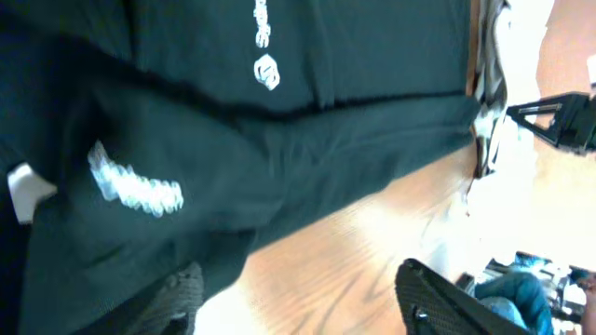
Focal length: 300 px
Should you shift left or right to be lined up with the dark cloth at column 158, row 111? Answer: left
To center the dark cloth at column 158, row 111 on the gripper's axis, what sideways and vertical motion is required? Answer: left: 6.7 cm, then up: 3.3 cm
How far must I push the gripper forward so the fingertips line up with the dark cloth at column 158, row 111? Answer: 7.1 cm
